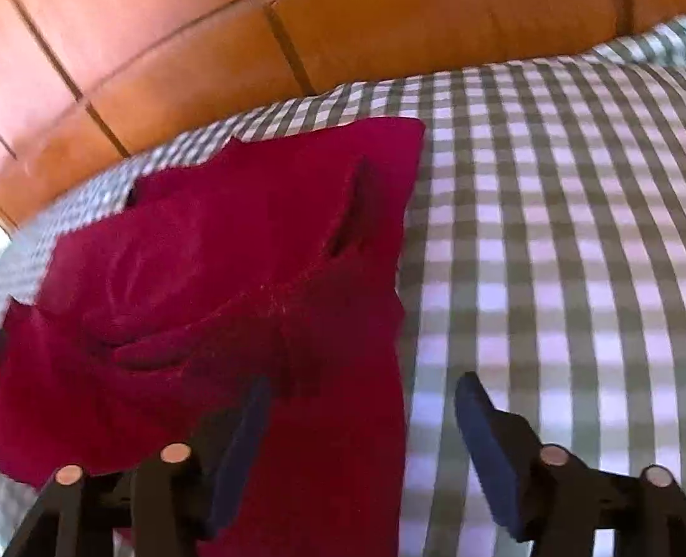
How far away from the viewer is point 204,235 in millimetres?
285

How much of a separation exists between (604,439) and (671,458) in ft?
0.125

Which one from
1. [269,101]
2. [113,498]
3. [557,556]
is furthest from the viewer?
[269,101]

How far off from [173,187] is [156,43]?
0.247 metres

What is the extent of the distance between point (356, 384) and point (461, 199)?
0.452 ft

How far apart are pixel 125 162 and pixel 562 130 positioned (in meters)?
0.628

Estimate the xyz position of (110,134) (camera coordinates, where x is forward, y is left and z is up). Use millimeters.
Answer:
(557, 408, 251)

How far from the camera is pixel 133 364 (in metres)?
0.229

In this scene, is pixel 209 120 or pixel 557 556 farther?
pixel 209 120

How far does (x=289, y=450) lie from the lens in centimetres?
17.4

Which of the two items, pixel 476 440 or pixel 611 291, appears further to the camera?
pixel 611 291

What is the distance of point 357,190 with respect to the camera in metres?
0.255

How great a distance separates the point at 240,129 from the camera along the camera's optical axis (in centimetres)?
42.9

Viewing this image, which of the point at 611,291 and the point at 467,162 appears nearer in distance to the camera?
the point at 611,291

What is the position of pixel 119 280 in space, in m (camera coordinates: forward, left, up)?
(0.301, 0.196, 0.000)

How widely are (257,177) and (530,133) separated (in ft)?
0.720

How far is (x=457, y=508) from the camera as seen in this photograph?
13.9 cm

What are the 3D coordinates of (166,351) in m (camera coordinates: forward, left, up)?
(0.223, 0.111, -0.045)

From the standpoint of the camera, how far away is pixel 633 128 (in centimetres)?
22.5

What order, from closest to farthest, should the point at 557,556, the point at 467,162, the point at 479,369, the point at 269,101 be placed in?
the point at 557,556 → the point at 479,369 → the point at 467,162 → the point at 269,101

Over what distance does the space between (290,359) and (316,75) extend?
0.372 metres

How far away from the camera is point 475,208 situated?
0.766ft

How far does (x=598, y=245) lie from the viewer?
188 mm
